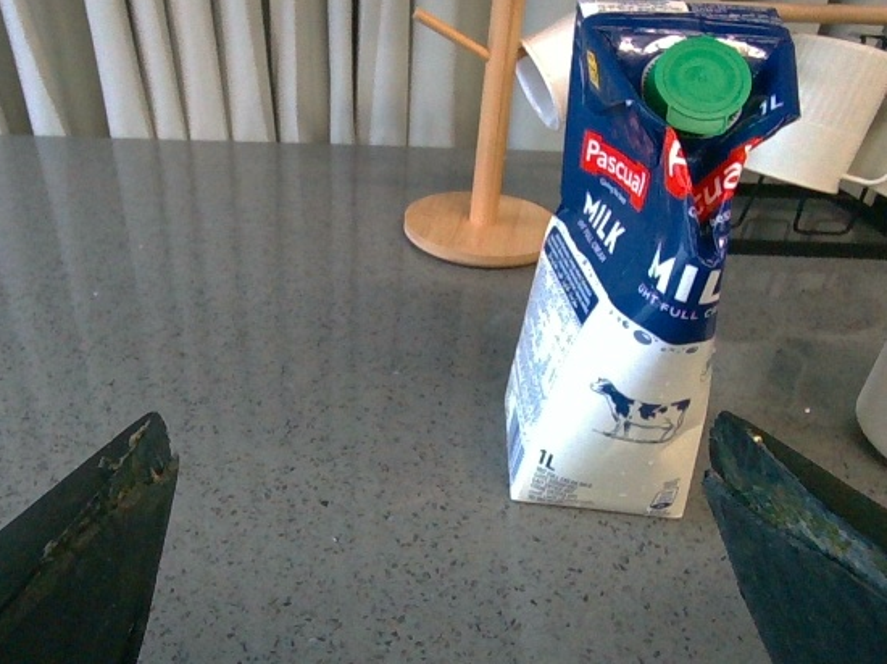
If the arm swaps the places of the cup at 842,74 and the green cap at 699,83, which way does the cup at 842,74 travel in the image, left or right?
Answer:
left
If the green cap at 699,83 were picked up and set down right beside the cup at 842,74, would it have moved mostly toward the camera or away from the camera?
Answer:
away from the camera
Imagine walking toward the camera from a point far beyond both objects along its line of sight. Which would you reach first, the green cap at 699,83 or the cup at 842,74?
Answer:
the cup
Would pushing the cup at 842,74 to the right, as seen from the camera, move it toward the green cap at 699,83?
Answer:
no
